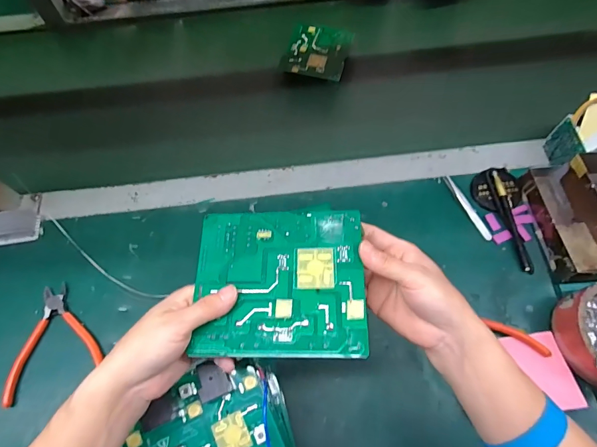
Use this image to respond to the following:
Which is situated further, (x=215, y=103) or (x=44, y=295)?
(x=215, y=103)

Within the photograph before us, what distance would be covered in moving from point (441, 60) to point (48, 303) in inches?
29.41

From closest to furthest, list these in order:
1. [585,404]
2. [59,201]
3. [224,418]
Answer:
[224,418] → [585,404] → [59,201]

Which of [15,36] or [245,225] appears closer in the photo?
[245,225]

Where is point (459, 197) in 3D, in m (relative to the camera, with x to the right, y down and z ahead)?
(0.238, -0.039, 0.548)

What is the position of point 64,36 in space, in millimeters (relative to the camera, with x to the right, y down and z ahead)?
(-484, -386, 758)

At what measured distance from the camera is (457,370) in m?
0.277

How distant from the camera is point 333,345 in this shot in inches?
10.35

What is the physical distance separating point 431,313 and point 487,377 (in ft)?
0.203

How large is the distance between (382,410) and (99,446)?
30.9 centimetres

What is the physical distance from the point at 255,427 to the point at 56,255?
0.390 meters

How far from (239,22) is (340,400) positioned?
0.722 meters

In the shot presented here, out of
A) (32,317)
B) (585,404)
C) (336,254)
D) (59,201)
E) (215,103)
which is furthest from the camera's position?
(215,103)

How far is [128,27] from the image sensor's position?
0.777 m

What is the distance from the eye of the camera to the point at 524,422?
0.850ft

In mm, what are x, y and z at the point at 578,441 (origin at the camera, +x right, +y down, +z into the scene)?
(197, 153, 261)

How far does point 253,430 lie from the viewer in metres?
0.322

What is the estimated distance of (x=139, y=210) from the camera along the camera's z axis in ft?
1.824

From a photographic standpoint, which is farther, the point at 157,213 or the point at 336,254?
the point at 157,213

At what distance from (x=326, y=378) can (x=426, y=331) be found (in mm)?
207

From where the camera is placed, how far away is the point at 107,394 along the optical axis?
0.806 ft

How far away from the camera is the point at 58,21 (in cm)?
75.2

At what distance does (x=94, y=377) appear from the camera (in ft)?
0.812
